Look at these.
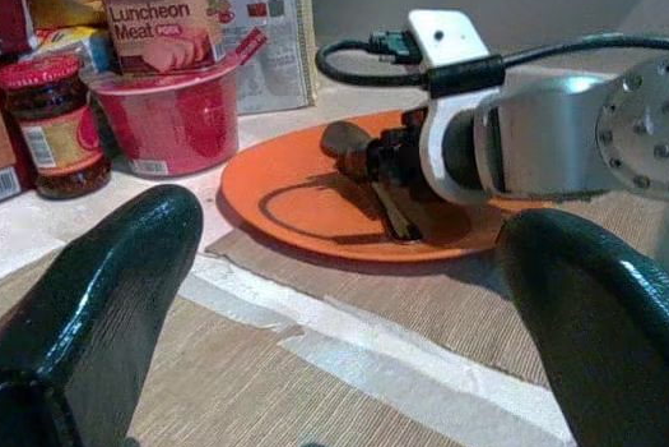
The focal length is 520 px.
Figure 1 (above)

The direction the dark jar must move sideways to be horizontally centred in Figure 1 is right.
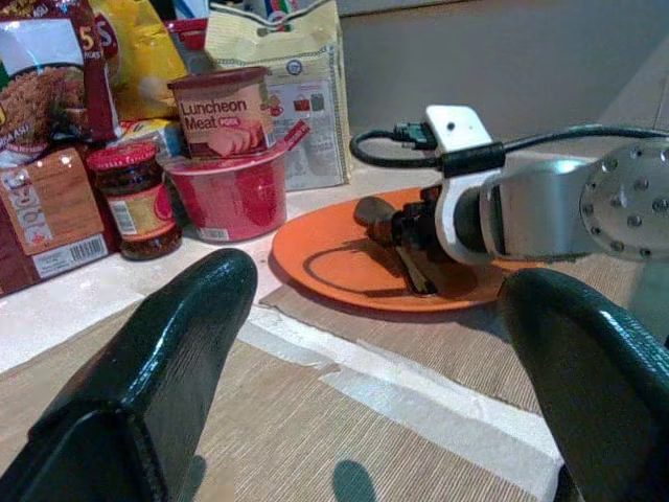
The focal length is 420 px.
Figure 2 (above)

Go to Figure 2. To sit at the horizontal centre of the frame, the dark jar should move right.
